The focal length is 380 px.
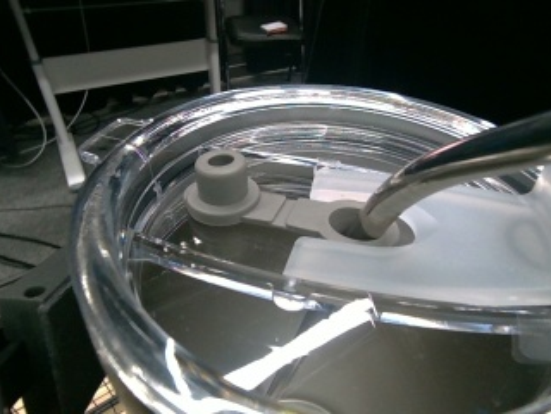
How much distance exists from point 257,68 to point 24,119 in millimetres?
1167

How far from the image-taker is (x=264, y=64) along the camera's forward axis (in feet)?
6.862

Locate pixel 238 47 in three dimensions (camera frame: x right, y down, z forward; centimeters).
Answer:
(-19.5, -84.9, 200.0)

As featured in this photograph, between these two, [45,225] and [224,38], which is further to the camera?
[224,38]

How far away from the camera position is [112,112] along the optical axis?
203.9 cm

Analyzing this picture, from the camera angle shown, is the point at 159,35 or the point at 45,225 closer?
the point at 45,225

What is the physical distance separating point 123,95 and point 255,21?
0.820 m

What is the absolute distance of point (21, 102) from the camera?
1.706 meters

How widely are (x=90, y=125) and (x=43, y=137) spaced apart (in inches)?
8.80

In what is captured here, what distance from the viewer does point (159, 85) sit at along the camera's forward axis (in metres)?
2.111

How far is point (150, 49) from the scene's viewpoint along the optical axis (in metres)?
1.774

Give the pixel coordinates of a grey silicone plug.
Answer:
(221, 185)

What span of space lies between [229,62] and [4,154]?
1.138 meters

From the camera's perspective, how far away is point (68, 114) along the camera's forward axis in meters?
1.876

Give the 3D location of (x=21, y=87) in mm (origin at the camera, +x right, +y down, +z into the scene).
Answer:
(-1099, -519, 1662)

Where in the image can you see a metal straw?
(512, 144)

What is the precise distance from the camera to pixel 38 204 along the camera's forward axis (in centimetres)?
145.6

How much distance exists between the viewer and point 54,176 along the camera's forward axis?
1591mm

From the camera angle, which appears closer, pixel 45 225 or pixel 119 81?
pixel 45 225
